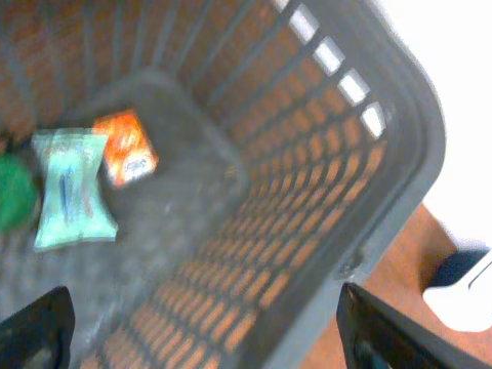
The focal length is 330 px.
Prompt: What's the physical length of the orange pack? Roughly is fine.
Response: 86 mm

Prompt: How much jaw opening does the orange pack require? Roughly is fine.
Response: 58 mm

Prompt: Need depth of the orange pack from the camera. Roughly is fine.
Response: 412 mm

